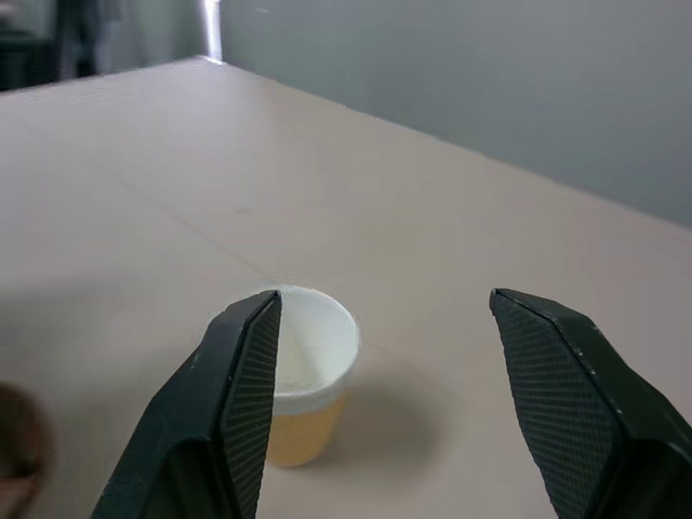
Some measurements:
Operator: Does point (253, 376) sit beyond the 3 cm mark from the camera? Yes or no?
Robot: Yes.
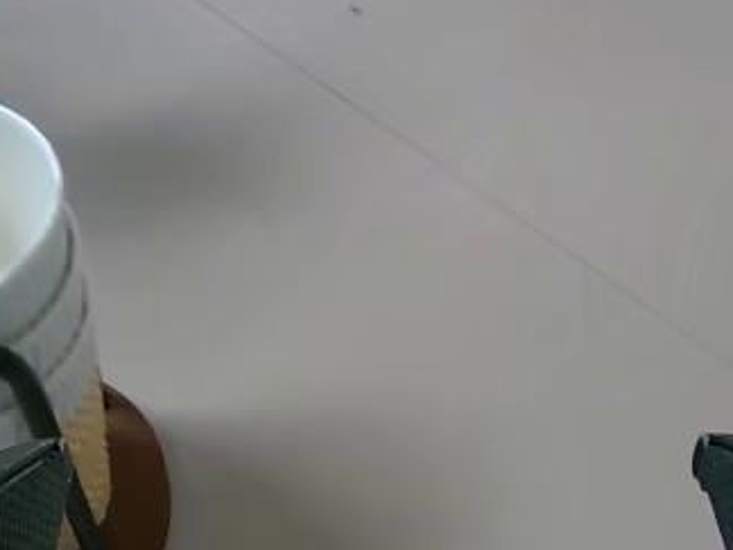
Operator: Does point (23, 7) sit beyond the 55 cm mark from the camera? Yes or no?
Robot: No.
